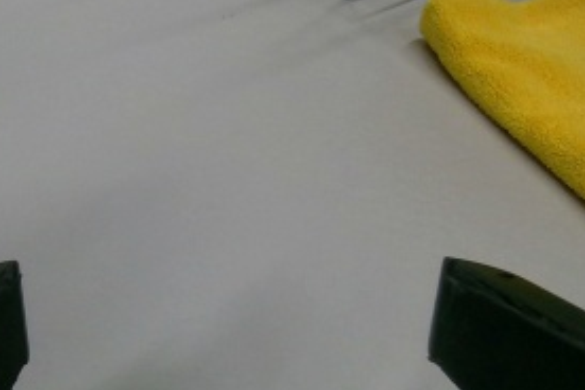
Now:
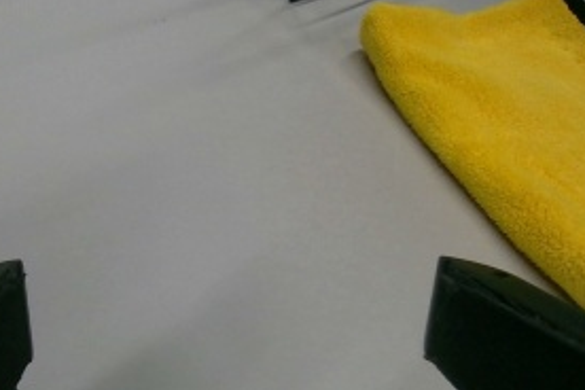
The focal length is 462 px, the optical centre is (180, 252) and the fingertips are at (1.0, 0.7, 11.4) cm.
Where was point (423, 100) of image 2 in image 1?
[490, 79]
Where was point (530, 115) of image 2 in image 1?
out of view
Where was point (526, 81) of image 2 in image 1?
out of view
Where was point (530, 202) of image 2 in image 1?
out of view
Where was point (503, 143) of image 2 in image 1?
[575, 115]
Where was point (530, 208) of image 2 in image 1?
out of view
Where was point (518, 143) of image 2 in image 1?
out of view
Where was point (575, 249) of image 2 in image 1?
out of view
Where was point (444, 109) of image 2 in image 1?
[512, 86]
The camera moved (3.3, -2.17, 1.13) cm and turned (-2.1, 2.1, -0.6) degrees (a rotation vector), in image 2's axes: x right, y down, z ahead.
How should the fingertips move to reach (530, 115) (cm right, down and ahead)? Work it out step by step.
Same point in image 1: out of view, so can't triangulate
Estimated depth ≈ 23.5 cm
Right of the camera ≈ 18.0 cm
Down from the camera ≈ -7.1 cm
From the fingertips = (right, down, depth) − fingertips = (18.0, -7.1, 23.5) − (1.0, 0.7, 11.4) = (17.0, -7.8, 12.1) cm
Between the fingers? no
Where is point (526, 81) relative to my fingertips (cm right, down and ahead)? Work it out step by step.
Same point in image 1: out of view, so can't triangulate
Estimated depth ≈ 25.2 cm
Right of the camera ≈ 19.1 cm
Down from the camera ≈ -9.5 cm
From the fingertips = (right, down, depth) − fingertips = (19.1, -9.5, 25.2) − (1.0, 0.7, 11.4) = (18.1, -10.2, 13.8) cm
Between the fingers? no
